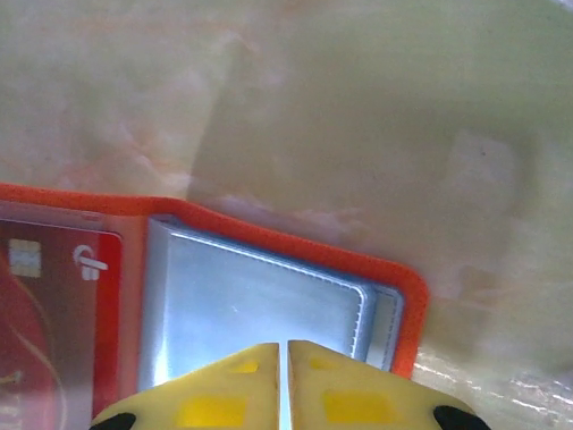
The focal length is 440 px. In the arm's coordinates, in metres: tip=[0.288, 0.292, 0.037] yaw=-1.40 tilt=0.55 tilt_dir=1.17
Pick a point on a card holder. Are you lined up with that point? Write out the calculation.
Card holder: at (59, 302)
Where the gripper would land: (313, 331)
Gap right in the image ~ -0.071 m
Gap up in the image ~ 0.001 m
Image right, in the arm's axes = (cos(yaw), sin(yaw)) = (cos(-1.40), sin(-1.40)) = (0.170, -0.985)
Image up, in the arm's axes = (-sin(yaw), cos(yaw)) = (0.985, 0.170)
Move = gap right * image right + gap up * image up = -0.071 * (0.170, -0.985) + 0.001 * (0.985, 0.170) = (-0.011, 0.070) m
Target = tip + move = (0.288, 0.292) + (-0.011, 0.070) = (0.277, 0.362) m
Length of the move = sqrt((-0.011)**2 + 0.070**2) = 0.071 m
Lined up (within 0.02 m)? 0.071 >= 0.02, so no
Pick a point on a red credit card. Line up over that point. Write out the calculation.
Red credit card: at (16, 285)
Where the gripper would land: (313, 331)
Gap right in the image ~ -0.081 m
Gap up in the image ~ 0.007 m
Image right, in the arm's axes = (cos(yaw), sin(yaw)) = (cos(-1.40), sin(-1.40)) = (0.170, -0.985)
Image up, in the arm's axes = (-sin(yaw), cos(yaw)) = (0.985, 0.170)
Move = gap right * image right + gap up * image up = -0.081 * (0.170, -0.985) + 0.007 * (0.985, 0.170) = (-0.007, 0.081) m
Target = tip + move = (0.288, 0.292) + (-0.007, 0.081) = (0.281, 0.373) m
Length of the move = sqrt((-0.007)**2 + 0.081**2) = 0.081 m
Already lined up (within 0.02 m)? 0.081 >= 0.02, so no
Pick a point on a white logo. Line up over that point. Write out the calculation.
White logo: at (92, 268)
Where the gripper would land: (313, 331)
Gap right in the image ~ -0.061 m
Gap up in the image ~ 0.012 m
Image right, in the arm's axes = (cos(yaw), sin(yaw)) = (cos(-1.40), sin(-1.40)) = (0.170, -0.985)
Image up, in the arm's axes = (-sin(yaw), cos(yaw)) = (0.985, 0.170)
Move = gap right * image right + gap up * image up = -0.061 * (0.170, -0.985) + 0.012 * (0.985, 0.170) = (0.001, 0.062) m
Target = tip + move = (0.288, 0.292) + (0.001, 0.062) = (0.289, 0.354) m
Length of the move = sqrt(0.001**2 + 0.062**2) = 0.062 m
Already lined up (within 0.02 m)? 0.062 >= 0.02, so no
